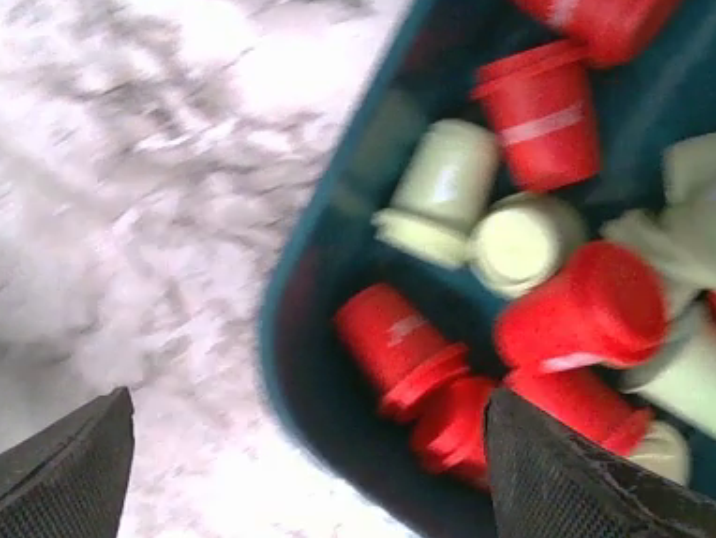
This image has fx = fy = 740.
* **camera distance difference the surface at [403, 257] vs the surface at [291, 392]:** 1.7 inches.
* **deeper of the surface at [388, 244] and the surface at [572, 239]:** The surface at [388, 244].
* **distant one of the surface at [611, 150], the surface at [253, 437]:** The surface at [253, 437].
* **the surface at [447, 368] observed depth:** 9.8 inches.
